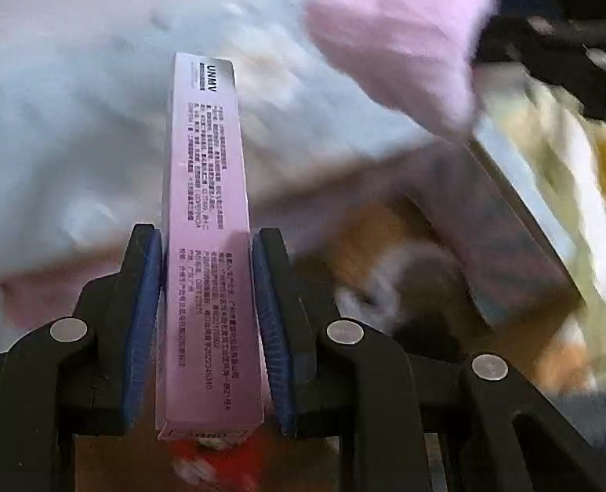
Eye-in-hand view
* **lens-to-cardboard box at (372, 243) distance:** 393 mm
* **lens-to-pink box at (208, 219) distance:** 124 mm
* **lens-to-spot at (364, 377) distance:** 76 mm
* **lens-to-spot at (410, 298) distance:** 382 mm
